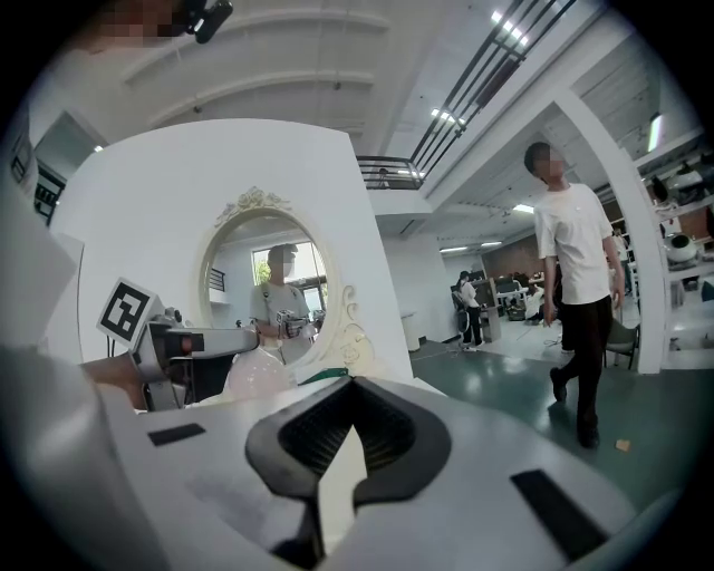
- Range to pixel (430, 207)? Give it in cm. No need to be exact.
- The camera is 241 centimetres from pixel (430, 207).
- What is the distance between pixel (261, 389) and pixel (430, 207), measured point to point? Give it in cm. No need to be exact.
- It comes to 292 centimetres.
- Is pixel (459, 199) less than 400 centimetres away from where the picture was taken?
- yes
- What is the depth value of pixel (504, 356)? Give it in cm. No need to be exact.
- About 185 centimetres from the camera.
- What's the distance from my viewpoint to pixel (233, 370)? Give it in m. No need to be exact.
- Depth: 0.16 metres.
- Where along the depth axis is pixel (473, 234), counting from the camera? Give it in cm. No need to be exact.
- It's roughly 389 centimetres from the lens.
